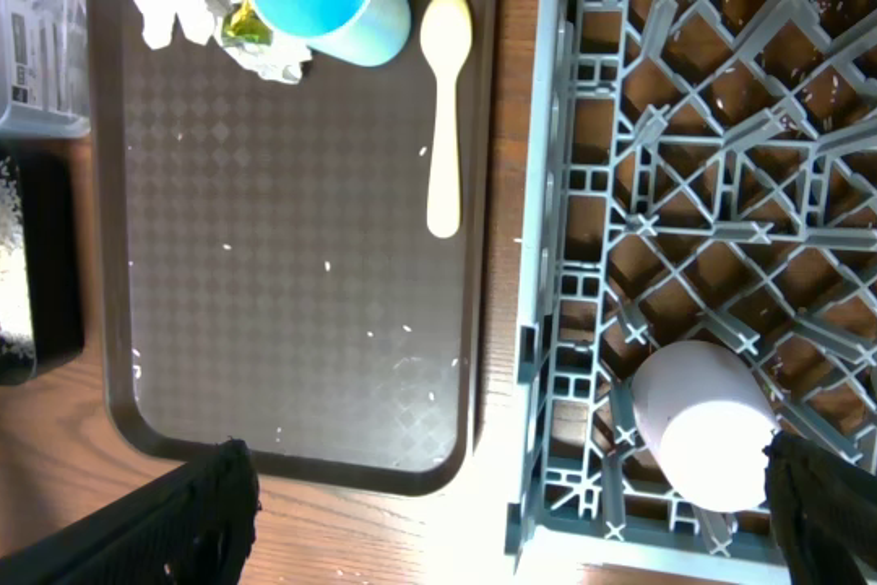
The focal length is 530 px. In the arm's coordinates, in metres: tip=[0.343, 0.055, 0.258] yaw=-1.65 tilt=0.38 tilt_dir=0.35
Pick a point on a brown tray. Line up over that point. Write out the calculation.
Brown tray: pixel (294, 301)
Going straight down, the gripper lands at: (566, 310)
Gap right in the picture ≈ -0.200 m
Gap up in the picture ≈ 0.000 m
Picture right, in the arm's axes = (cos(yaw), sin(yaw)) = (cos(-1.65), sin(-1.65)) = (-0.079, -0.997)
Picture up, in the arm's axes = (-sin(yaw), cos(yaw)) = (0.997, -0.079)
Move = gap right * picture right + gap up * picture up = -0.200 * (-0.079, -0.997) + 0.000 * (0.997, -0.079) = (0.016, 0.199) m
New position = tip + move = (0.343, 0.055) + (0.016, 0.199) = (0.359, 0.254) m
Length of the move = sqrt(0.016^2 + 0.199^2) = 0.200 m
Lined up before moving (within 0.02 m)? 0.200 >= 0.02, so no
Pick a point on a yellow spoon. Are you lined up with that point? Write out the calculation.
Yellow spoon: pixel (445, 38)
Going straight down, the gripper lands at: (566, 310)
Gap right in the picture ≈ -0.080 m
Gap up in the picture ≈ 0.176 m
Picture right, in the arm's axes = (cos(yaw), sin(yaw)) = (cos(-1.65), sin(-1.65)) = (-0.079, -0.997)
Picture up, in the arm's axes = (-sin(yaw), cos(yaw)) = (0.997, -0.079)
Move = gap right * picture right + gap up * picture up = -0.080 * (-0.079, -0.997) + 0.176 * (0.997, -0.079) = (0.182, 0.066) m
New position = tip + move = (0.343, 0.055) + (0.182, 0.066) = (0.525, 0.121) m
Length of the move = sqrt(0.182^2 + 0.066^2) = 0.194 m
Lined up (within 0.02 m)? 0.194 >= 0.02, so no
